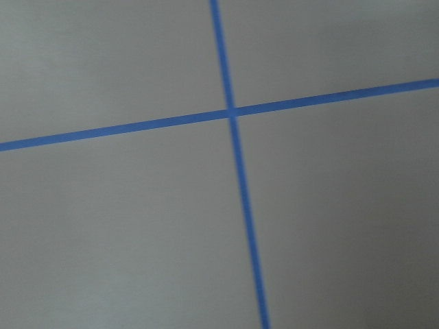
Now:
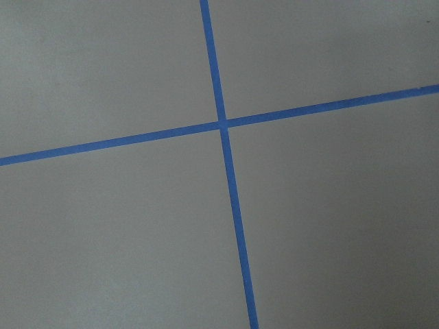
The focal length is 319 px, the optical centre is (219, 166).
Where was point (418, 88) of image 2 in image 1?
out of view
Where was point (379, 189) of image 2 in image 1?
out of view
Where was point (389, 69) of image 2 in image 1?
out of view
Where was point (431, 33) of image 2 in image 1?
out of view
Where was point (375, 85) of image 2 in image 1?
out of view
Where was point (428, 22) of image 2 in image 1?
out of view
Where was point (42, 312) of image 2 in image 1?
[86, 294]
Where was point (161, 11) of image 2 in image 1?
out of view
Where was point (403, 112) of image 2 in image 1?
out of view
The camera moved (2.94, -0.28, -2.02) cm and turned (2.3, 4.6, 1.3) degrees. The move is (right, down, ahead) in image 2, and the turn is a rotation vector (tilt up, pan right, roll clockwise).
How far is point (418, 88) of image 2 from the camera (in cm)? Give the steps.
In image 1: out of view, so can't triangulate
Estimated depth ≈ 37.5 cm
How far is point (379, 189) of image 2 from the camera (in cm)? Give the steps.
In image 1: out of view, so can't triangulate
Estimated depth ≈ 37.8 cm
